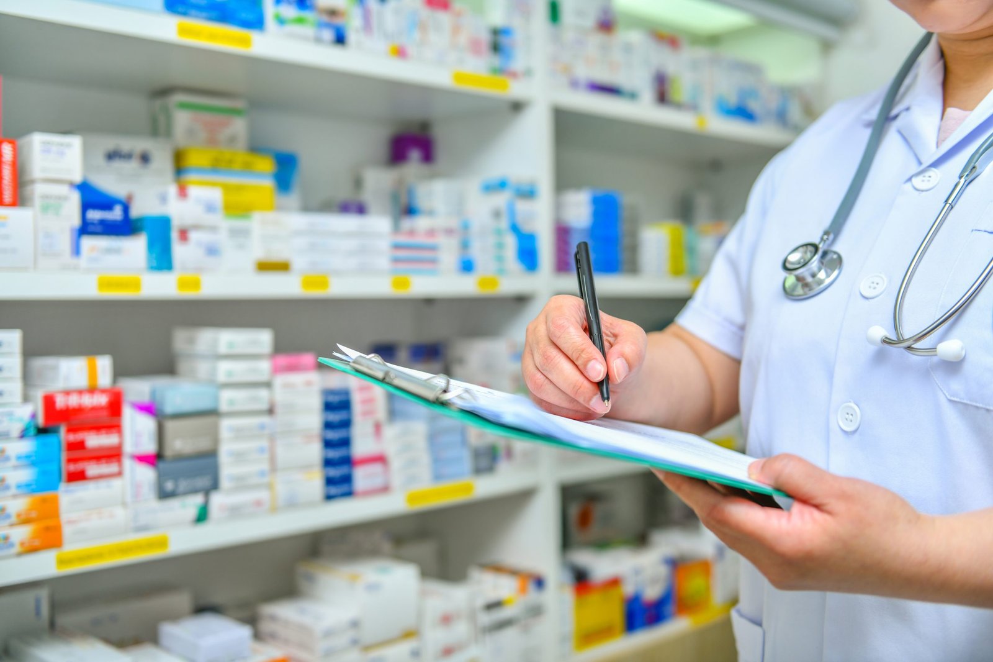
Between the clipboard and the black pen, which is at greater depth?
The black pen

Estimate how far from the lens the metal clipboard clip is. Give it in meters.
0.885 m

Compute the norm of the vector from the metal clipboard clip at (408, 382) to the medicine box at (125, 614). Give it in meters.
0.835 m

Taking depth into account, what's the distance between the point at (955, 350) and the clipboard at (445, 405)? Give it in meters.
0.362 m

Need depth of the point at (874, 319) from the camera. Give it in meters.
1.005 m

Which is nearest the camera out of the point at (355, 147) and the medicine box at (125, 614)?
The medicine box at (125, 614)

